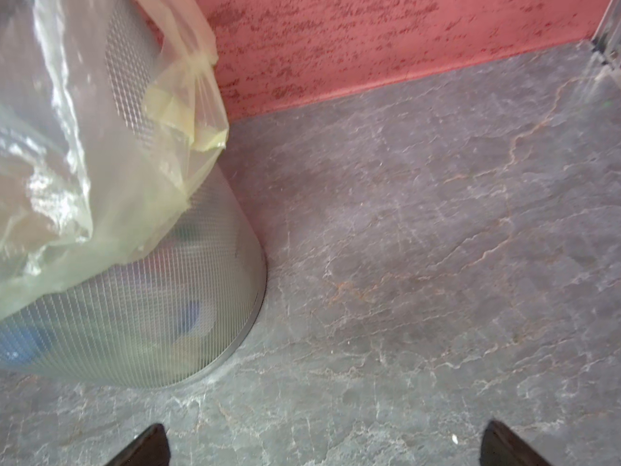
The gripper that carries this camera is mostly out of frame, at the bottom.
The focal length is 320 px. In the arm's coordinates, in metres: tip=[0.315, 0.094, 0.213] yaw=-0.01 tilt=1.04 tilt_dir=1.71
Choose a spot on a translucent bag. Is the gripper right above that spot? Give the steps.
Translucent bag: at (26, 191)
Going straight down, the gripper lands at: (377, 460)
Gap right in the image ≈ -0.090 m
Gap up in the image ≈ 0.069 m
Image right, in the arm's axes = (cos(yaw), sin(yaw)) = (cos(-0.01), sin(-0.01)) = (1.000, -0.010)
Image up, in the arm's axes = (-sin(yaw), cos(yaw)) = (0.010, 1.000)
Move = gap right × image right + gap up × image up = -0.090 × (1.000, -0.010) + 0.069 × (0.010, 1.000) = (-0.089, 0.070) m
Goal = tip + move = (0.315, 0.094) + (-0.089, 0.070) = (0.226, 0.164) m
Distance to move = √((-0.089)² + 0.070²) = 0.113 m
Lined up (within 0.02 m)? 0.113 ≥ 0.02, so no
